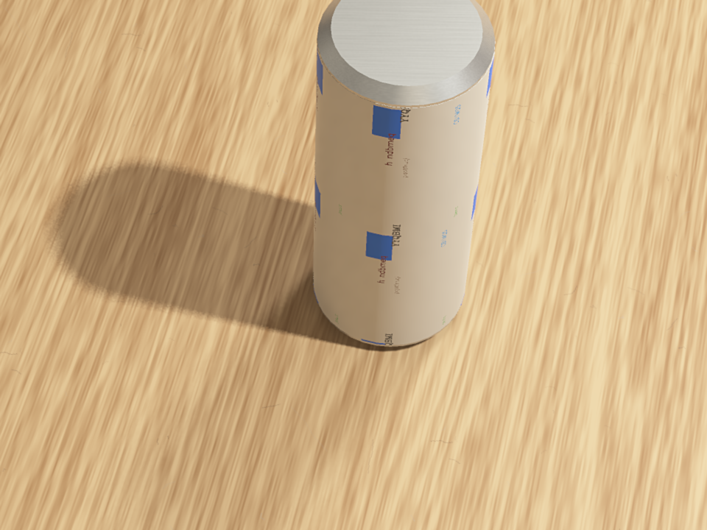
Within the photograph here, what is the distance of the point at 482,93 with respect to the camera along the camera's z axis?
22.83 inches

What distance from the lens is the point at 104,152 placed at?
0.719 metres

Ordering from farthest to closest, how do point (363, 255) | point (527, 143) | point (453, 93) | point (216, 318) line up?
point (527, 143) → point (216, 318) → point (363, 255) → point (453, 93)

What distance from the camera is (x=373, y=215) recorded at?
0.609m

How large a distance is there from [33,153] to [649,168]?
8.95 inches

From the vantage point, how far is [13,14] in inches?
29.85

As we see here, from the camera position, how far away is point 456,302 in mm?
667

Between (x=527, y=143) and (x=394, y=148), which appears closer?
(x=394, y=148)

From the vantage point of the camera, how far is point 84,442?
0.646 metres

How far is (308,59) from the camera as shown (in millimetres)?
748

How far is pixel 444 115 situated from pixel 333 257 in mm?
86

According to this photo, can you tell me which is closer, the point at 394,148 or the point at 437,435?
the point at 394,148

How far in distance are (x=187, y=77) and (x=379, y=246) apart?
0.506 ft

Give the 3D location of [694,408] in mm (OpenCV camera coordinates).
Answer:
(115, 49, 660)

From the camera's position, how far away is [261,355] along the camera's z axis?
668 mm

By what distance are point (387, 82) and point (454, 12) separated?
3.4 centimetres

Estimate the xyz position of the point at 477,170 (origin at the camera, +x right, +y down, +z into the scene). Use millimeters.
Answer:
(39, -30, 616)
